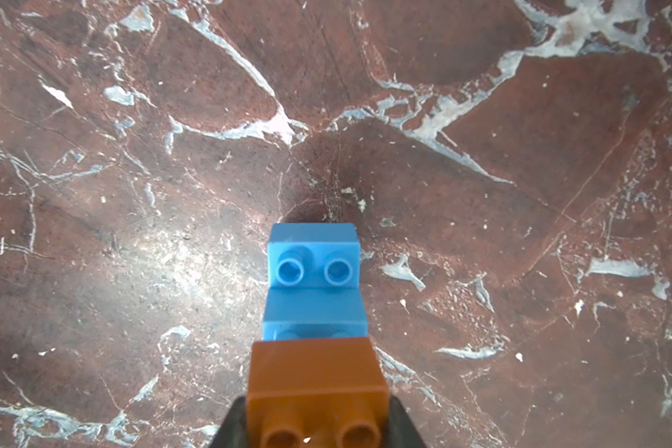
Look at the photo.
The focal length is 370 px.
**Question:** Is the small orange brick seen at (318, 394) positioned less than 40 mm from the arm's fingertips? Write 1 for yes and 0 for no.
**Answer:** 1

